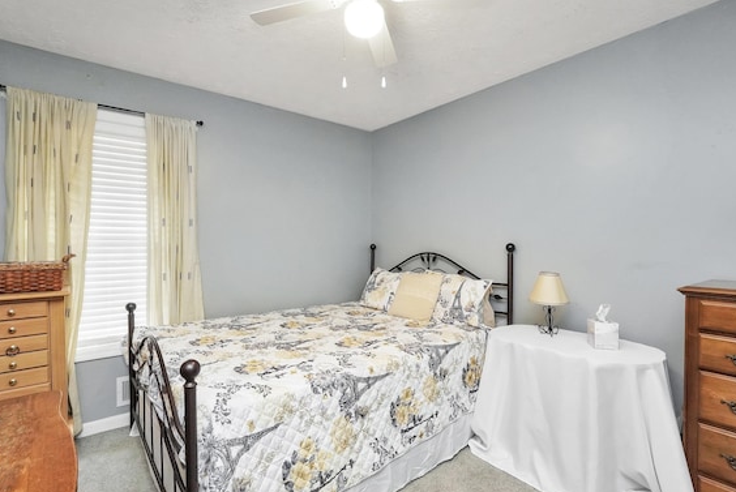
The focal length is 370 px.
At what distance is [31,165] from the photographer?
98.3 inches

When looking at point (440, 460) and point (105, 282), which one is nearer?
point (440, 460)

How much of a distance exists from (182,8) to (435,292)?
252cm

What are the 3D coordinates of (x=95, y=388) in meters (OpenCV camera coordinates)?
(-2.03, 1.07, 2.71)

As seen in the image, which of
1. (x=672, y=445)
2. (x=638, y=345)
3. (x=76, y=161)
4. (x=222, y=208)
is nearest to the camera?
(x=672, y=445)

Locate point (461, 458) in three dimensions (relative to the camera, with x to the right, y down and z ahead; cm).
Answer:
(61, 140, 237)

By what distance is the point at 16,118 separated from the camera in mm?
2448

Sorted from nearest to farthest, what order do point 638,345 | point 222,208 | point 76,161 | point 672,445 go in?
point 672,445 < point 638,345 < point 76,161 < point 222,208

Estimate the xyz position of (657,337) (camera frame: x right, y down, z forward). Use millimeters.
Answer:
(1763, 560, 2232)

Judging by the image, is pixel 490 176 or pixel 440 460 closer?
pixel 440 460

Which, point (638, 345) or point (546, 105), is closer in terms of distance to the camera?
point (638, 345)

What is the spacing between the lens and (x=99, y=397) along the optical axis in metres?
2.72

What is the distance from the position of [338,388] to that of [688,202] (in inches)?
88.4

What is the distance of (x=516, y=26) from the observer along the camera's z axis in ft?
7.43

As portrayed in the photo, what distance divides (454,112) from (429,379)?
7.93 ft

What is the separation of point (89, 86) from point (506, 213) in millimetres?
3327

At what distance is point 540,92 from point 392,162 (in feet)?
5.50

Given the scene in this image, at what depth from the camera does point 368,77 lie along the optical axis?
2961 millimetres

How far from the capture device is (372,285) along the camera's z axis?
12.2ft

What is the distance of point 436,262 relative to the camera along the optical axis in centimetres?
365

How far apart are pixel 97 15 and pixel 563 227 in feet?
10.7

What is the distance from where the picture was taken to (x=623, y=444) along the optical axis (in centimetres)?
187

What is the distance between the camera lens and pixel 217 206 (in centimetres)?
328
